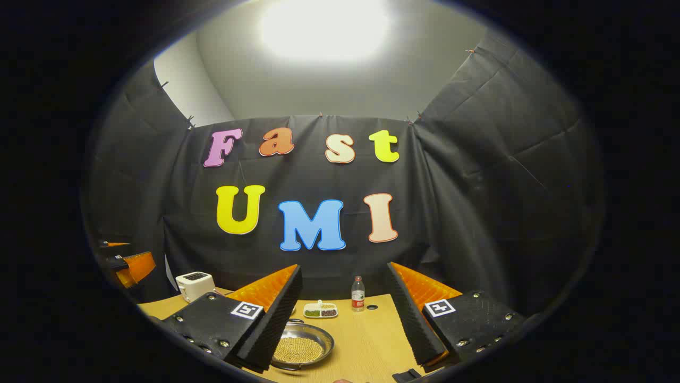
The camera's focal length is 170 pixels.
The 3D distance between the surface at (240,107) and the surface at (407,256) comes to 323.7 centimeters.
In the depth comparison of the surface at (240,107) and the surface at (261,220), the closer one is the surface at (261,220).
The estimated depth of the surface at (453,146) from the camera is 79.8 centimeters.
